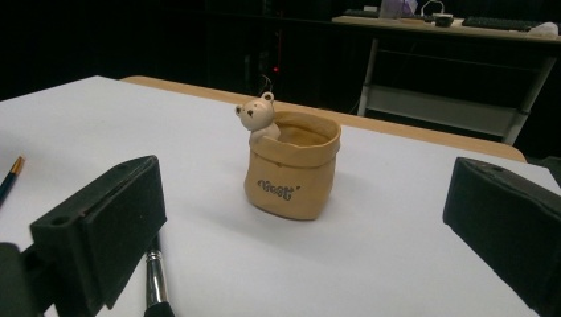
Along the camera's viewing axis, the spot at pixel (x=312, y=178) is 23.3 centimetres out.
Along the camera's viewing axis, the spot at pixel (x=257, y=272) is 21.2 centimetres out.
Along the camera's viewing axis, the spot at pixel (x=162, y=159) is 34.4 centimetres out.
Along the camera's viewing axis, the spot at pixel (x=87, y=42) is 125.4 centimetres out.
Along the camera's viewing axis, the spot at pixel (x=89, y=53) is 127.0 centimetres out.
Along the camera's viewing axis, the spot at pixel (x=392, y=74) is 156.1 centimetres out.
